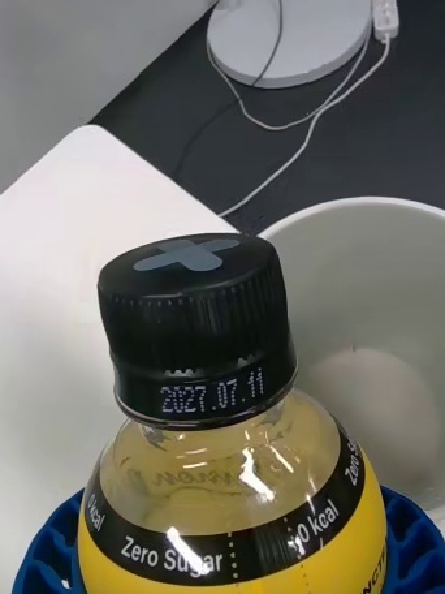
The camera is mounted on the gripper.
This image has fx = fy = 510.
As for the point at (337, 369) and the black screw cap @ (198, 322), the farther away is the point at (337, 369).
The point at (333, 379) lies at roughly 20.5 inches from the camera.
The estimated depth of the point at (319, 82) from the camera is 65.0 inches.
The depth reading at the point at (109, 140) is 29.3 inches.
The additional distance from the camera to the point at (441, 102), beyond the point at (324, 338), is 39.6 inches.
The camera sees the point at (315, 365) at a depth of 20.9 inches.
